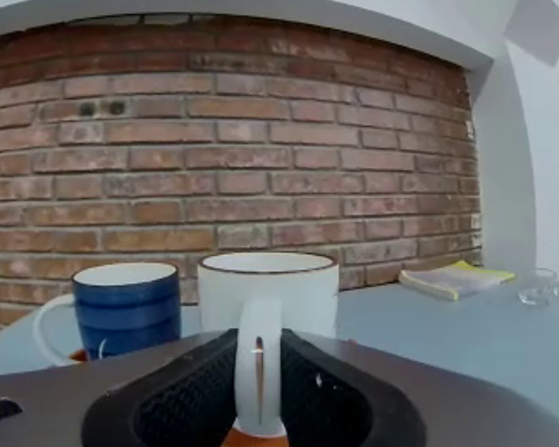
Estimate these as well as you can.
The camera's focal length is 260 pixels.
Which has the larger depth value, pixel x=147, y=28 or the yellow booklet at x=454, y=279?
yellow booklet at x=454, y=279
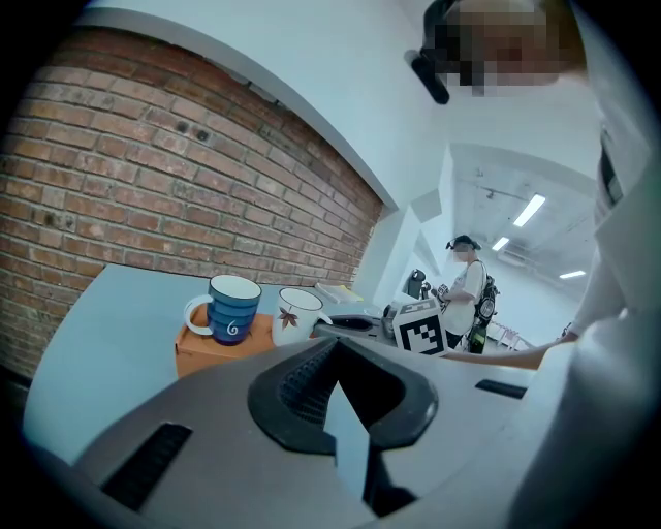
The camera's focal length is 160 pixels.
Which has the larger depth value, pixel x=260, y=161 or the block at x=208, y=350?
pixel x=260, y=161
